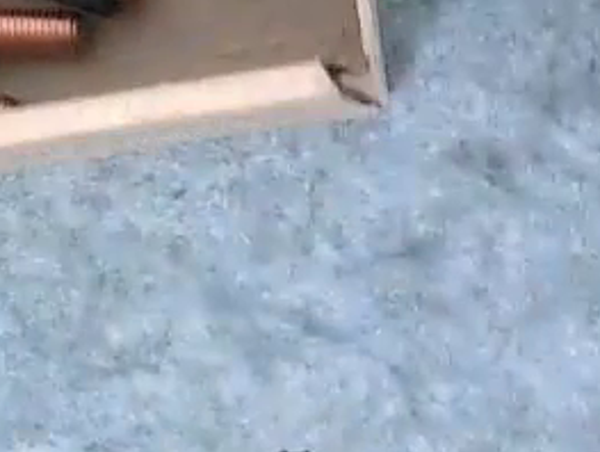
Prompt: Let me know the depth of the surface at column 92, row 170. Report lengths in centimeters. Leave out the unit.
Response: 24.9

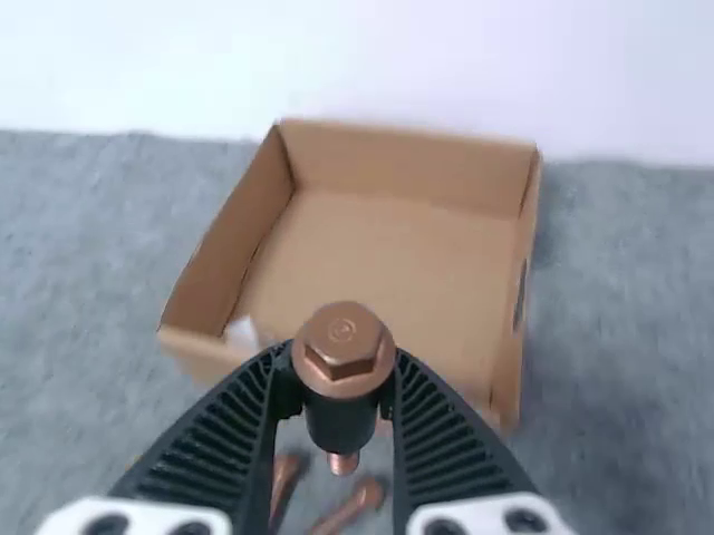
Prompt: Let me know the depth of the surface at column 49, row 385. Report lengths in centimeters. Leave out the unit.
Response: 33.0

